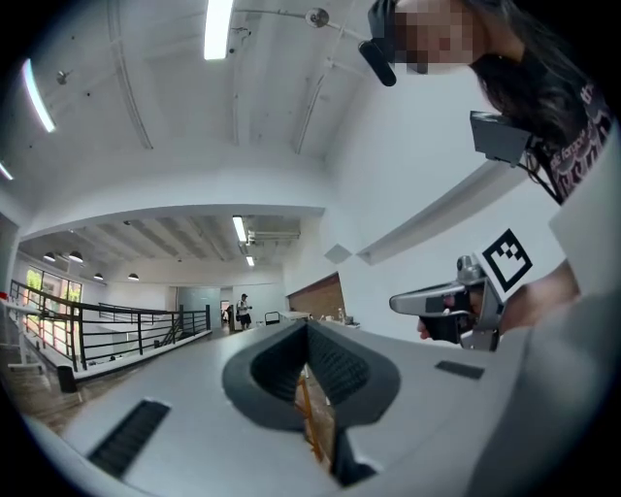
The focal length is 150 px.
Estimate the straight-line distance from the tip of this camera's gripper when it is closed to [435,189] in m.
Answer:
1.04

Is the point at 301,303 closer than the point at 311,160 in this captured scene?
No

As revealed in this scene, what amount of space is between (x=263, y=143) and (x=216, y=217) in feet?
8.60

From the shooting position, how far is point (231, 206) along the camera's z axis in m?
1.47

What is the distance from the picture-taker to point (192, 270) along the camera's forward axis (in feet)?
17.69

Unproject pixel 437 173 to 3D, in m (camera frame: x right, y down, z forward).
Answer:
(0.774, -0.458, 0.661)

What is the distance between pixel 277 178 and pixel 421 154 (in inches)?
61.39

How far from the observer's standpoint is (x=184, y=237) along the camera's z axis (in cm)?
431.9

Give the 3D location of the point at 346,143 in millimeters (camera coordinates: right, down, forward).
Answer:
(457, -1287, 1529)

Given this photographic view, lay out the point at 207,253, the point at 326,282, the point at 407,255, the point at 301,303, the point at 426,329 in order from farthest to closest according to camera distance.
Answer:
the point at 207,253
the point at 301,303
the point at 326,282
the point at 407,255
the point at 426,329

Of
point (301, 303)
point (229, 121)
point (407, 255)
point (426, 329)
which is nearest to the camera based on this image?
point (426, 329)

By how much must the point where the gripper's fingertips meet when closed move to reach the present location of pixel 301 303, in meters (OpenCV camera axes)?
(-0.263, 1.683, 4.355)

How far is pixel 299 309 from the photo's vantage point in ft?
15.48

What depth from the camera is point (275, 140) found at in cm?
192.3

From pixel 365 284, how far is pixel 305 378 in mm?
1545

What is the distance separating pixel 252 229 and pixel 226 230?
1439mm

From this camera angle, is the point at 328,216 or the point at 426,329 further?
the point at 328,216

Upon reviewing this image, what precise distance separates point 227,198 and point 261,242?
2722 mm

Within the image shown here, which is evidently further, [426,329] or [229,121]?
[229,121]

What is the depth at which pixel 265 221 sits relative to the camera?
395.9 cm

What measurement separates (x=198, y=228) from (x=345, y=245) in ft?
14.00

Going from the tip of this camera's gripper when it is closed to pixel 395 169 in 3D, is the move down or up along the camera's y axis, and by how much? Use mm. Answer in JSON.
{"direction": "up", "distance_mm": 672}

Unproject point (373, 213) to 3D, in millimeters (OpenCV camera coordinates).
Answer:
(581, -325, 1253)

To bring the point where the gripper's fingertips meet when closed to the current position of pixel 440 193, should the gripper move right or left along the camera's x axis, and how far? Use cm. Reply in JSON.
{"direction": "right", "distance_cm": 76.7}

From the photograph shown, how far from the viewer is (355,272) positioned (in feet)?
5.03

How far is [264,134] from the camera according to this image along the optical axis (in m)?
1.81

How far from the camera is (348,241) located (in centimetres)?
156.8
